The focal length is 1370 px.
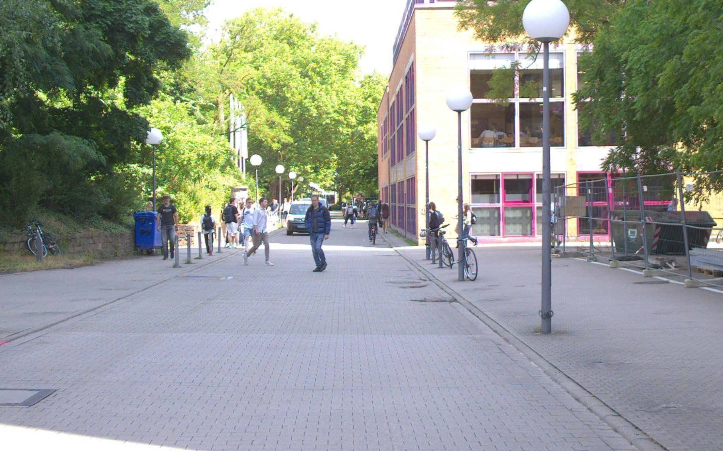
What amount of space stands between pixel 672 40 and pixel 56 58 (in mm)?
14461

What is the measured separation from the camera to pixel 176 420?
9.77 m

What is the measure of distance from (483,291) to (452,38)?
29.9m

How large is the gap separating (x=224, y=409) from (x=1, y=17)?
18.1m

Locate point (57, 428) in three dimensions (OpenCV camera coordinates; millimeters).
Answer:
(-2027, 1348, 9159)

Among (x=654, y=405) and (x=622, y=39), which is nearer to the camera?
(x=654, y=405)

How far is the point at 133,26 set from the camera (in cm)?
3647

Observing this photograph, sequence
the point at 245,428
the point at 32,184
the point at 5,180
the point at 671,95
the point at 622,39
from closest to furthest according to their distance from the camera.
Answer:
the point at 245,428 → the point at 671,95 → the point at 622,39 → the point at 32,184 → the point at 5,180

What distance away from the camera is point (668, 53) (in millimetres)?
25623

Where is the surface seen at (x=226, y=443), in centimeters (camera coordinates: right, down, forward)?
(-86, 139, 877)

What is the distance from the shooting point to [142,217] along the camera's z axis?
43241 millimetres

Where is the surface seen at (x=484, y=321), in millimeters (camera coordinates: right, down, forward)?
(1642, 1275, 18314)

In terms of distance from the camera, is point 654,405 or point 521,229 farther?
point 521,229

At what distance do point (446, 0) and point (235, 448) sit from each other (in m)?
45.8

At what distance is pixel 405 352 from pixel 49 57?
804 inches

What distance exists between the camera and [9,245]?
32864 mm

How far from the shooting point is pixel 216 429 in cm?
938

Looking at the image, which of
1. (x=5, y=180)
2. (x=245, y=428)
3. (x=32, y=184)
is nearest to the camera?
(x=245, y=428)

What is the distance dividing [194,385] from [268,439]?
258 centimetres

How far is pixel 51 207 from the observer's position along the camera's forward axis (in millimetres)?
35755

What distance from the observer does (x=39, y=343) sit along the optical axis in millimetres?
14793

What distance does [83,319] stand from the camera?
1801 cm

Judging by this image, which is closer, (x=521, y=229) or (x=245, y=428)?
(x=245, y=428)
